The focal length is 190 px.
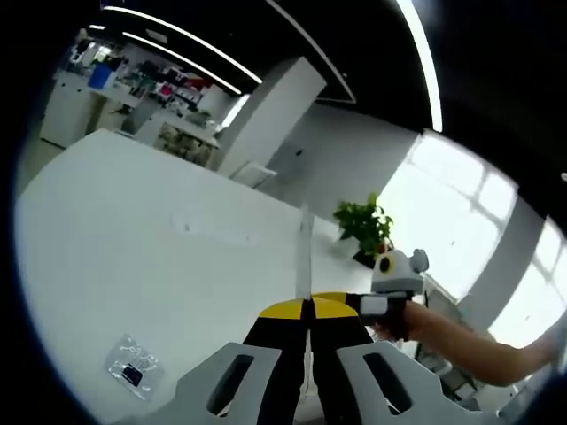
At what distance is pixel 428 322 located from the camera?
17.4cm

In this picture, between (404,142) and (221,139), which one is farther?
(221,139)

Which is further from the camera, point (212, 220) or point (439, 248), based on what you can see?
point (439, 248)

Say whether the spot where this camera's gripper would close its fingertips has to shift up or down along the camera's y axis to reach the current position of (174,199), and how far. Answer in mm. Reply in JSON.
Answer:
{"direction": "up", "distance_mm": 104}

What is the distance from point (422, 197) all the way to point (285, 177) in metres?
2.17

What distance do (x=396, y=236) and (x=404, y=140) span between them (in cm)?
138.9

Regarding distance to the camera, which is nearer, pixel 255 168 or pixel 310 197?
pixel 255 168

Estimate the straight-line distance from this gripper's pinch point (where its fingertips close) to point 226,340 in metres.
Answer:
0.20

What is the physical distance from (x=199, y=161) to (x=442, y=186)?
3900 mm

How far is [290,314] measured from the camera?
8.6 cm

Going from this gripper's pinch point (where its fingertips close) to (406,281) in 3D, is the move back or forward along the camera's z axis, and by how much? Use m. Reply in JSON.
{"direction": "forward", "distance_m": 0.083}

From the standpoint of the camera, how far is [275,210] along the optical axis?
3.345 ft

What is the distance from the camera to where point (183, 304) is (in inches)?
8.91

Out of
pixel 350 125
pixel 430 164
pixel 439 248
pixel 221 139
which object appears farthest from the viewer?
pixel 350 125

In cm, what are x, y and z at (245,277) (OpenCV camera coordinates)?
(-12.5, 13.1, 38.8)

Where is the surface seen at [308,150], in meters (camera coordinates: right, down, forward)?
(0.110, -1.147, 3.021)

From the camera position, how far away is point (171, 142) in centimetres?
293.5

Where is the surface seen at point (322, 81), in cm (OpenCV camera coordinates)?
(30.7, -211.8, 234.9)

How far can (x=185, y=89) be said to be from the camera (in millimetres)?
3583

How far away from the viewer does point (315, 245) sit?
35.63 inches

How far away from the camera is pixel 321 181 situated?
280.2 centimetres

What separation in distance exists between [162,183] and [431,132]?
9.837ft

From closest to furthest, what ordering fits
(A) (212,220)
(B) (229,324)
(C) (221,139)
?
1. (B) (229,324)
2. (A) (212,220)
3. (C) (221,139)

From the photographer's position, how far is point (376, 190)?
2349 millimetres

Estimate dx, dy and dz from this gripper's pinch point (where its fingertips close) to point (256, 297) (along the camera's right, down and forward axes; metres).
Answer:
(-0.091, 0.111, 0.229)

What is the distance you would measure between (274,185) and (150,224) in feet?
9.94

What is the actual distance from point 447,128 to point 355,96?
166.5cm
